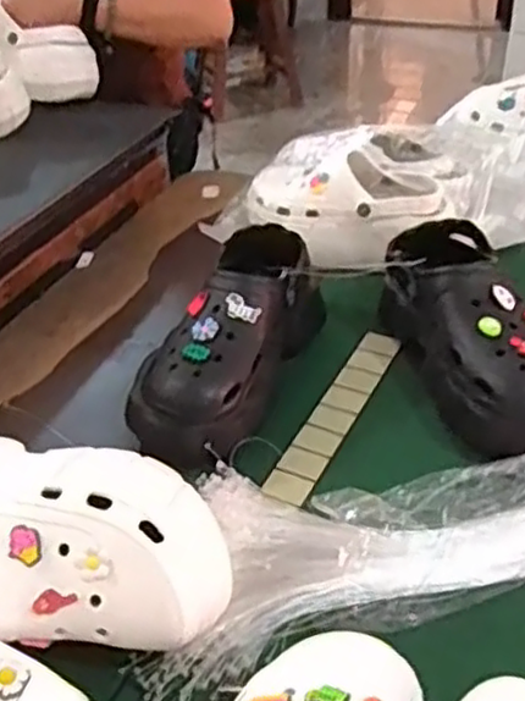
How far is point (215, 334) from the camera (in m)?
0.72
